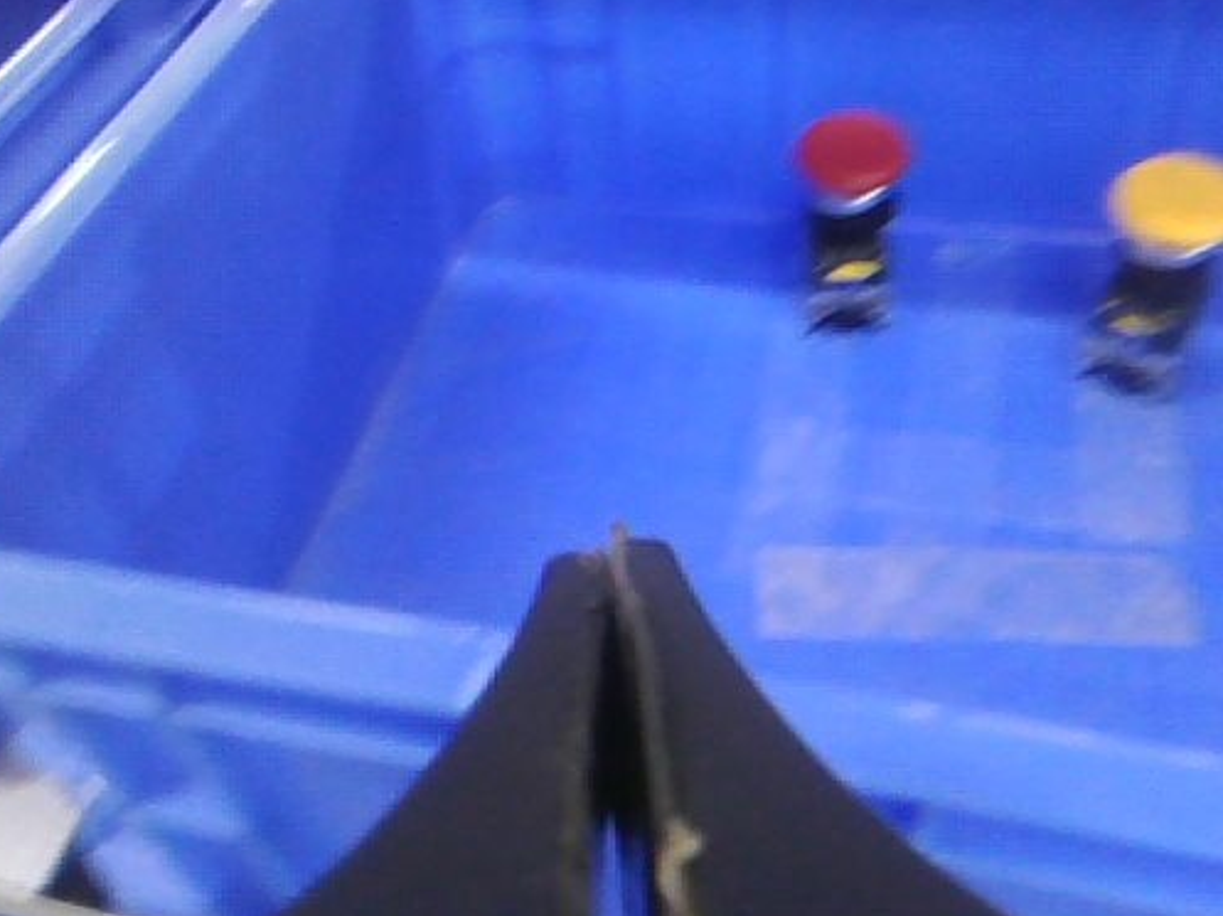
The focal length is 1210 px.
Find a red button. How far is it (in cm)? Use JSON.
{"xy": [855, 153], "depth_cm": 41.1}
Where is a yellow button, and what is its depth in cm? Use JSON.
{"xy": [1177, 200], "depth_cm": 37.2}
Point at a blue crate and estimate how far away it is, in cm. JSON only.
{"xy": [412, 294], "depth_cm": 47.4}
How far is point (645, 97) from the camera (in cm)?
48.0
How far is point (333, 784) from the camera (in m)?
0.23
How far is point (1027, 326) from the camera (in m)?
0.45
